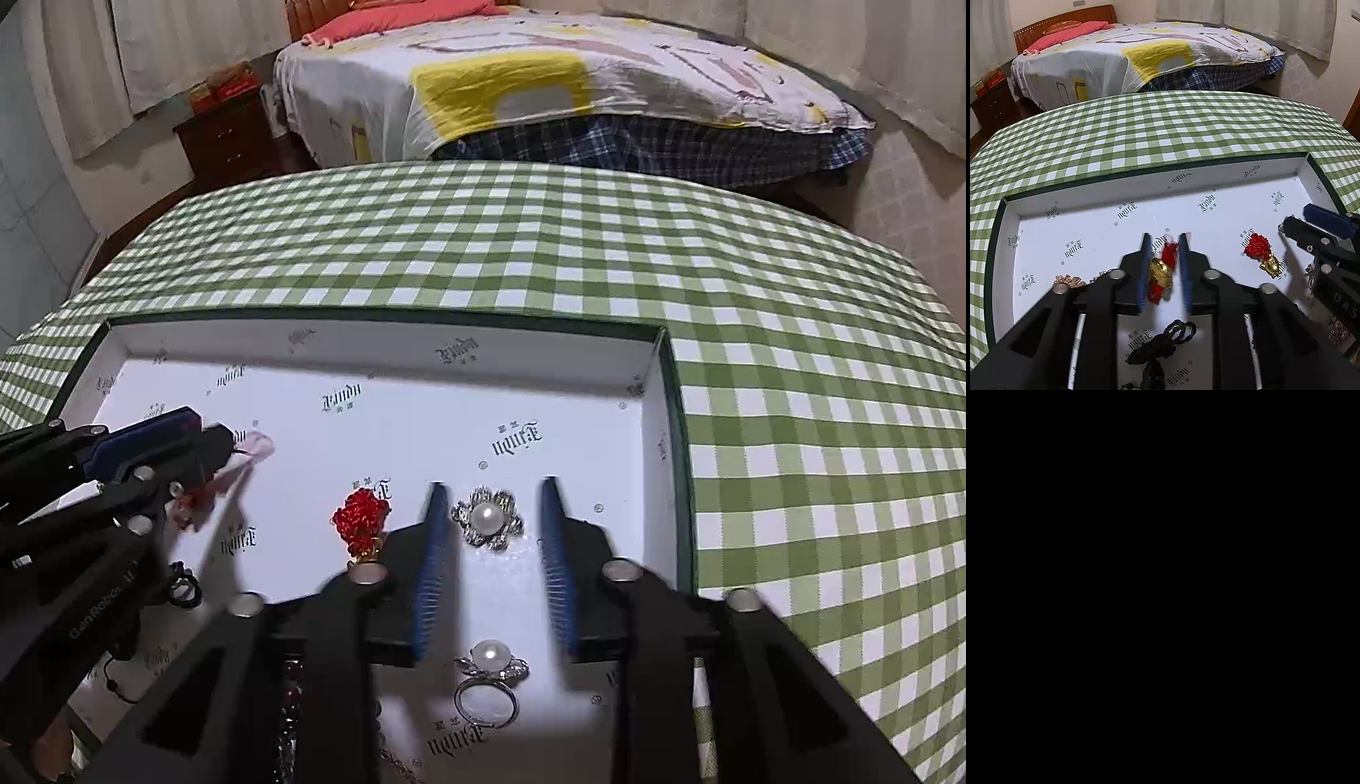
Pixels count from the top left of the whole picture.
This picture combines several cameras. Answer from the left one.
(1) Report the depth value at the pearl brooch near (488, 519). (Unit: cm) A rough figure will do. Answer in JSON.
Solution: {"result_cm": 13}
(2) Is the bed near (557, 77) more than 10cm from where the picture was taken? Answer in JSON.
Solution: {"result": true}
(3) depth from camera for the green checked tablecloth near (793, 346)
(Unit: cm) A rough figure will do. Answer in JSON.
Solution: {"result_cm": 17}
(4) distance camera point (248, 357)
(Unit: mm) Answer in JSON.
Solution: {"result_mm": 187}
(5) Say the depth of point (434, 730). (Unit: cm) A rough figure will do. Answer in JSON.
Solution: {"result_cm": 9}
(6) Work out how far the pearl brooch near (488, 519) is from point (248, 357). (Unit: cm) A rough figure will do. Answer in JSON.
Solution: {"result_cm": 15}
